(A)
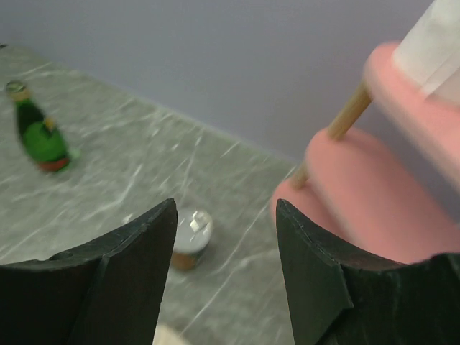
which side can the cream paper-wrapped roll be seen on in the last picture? right
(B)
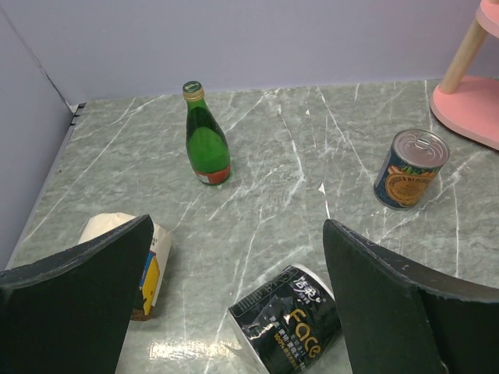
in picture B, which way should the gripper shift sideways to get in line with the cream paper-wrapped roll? left
